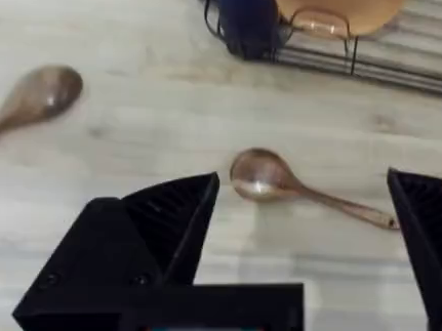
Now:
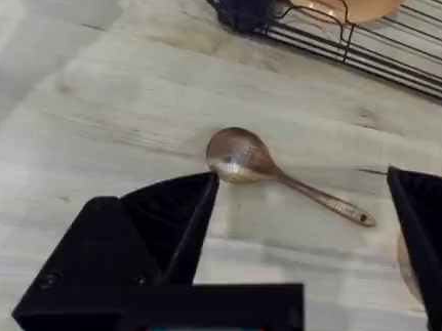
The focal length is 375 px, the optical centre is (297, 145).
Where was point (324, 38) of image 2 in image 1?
[330, 54]
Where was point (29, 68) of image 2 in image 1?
[65, 117]
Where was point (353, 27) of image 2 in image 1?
[356, 39]
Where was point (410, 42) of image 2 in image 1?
[416, 45]
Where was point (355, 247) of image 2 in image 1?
[387, 253]
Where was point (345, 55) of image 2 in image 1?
[352, 67]
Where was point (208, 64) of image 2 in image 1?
[224, 92]
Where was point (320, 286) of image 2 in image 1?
[354, 294]
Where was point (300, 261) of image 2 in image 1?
[333, 273]
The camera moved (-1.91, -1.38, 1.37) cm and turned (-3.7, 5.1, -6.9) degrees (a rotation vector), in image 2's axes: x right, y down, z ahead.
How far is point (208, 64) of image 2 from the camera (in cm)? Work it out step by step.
Match in image 1: (224, 92)
Lens distortion: small
Without the rotation = (224, 92) rotated by (3.7, -5.1, 6.9) degrees = (196, 55)
Disparity in x = 196 - 208 = -12 px
Pixels from centre = 196 - 297 = -101 px
Depth = (focal length · move right - pixels from centre · move ahead) / disparity = (375 · (-1.91) - (-101) · 1.37) / (-12) = (-716.25 - (-138.37)) / (-12) = -577.88 / (-12) = 48.2 cm
